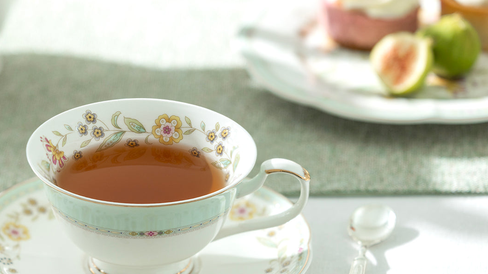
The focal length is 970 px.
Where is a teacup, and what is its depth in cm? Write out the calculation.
Pixel: (152, 225)
Opposite edges: (34, 171), (306, 197)
Apparent size = √((306 − 34)² + (197 − 171)²) = 273 px
Actual size ≈ 11.6 cm
Depth = focal length × actual size / apparent size = 970 × 11.6 / 273 = 41.2 cm
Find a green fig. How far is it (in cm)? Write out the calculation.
Pixel: (453, 45)
Opposite edges: (447, 14), (458, 77)
Apparent size = √((458 − 447)² + (77 − 14)²) = 64 px
Actual size ≈ 3.8 cm
Depth = focal length × actual size / apparent size = 970 × 3.8 / 64 = 57.6 cm
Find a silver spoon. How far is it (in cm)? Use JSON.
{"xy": [366, 235], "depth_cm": 45.5}
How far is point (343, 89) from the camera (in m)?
0.570
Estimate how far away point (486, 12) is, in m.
0.605
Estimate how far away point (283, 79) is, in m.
0.578
